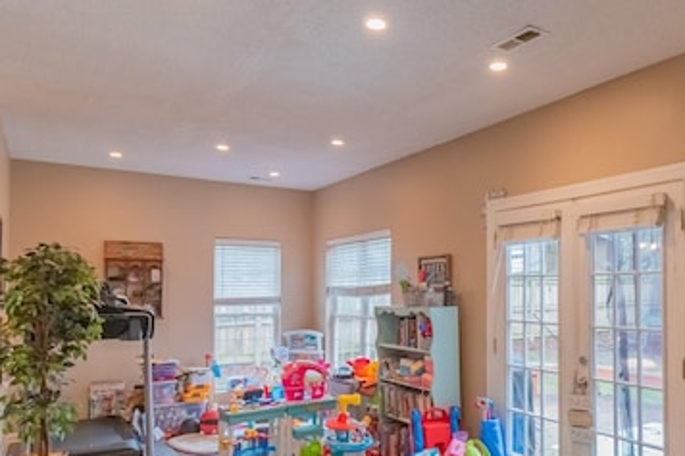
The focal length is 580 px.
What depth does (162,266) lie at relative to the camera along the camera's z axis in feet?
23.3

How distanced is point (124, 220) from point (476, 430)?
4539 mm

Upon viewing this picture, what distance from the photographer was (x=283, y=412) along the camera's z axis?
4429 millimetres

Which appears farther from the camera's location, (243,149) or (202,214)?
(202,214)

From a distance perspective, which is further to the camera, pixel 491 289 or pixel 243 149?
pixel 243 149

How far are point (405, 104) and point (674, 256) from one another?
2089 millimetres

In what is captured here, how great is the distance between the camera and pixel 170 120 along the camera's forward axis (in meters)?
4.89

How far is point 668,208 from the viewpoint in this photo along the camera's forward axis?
3.01 m

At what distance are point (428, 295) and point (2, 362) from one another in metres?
2.99

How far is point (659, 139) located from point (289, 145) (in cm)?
327

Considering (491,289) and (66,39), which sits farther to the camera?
(491,289)

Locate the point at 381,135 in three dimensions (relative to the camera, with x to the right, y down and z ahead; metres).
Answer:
(0.36, -0.77, 4.99)

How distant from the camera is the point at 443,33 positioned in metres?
2.98

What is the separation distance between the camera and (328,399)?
15.0ft

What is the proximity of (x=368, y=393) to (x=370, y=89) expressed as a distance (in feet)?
9.75

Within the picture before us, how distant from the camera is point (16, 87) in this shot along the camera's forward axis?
4.28 m

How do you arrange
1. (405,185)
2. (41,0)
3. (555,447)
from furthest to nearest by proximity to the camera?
(405,185), (555,447), (41,0)

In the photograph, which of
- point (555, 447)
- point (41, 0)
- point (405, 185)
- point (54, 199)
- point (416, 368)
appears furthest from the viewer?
point (54, 199)

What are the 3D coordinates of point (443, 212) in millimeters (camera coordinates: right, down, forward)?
(903, -129, 5042)

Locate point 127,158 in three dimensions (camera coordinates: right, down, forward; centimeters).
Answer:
(-209, -67, 640)

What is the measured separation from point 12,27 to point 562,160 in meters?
3.18

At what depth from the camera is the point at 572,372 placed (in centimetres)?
355

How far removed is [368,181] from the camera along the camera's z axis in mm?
6429
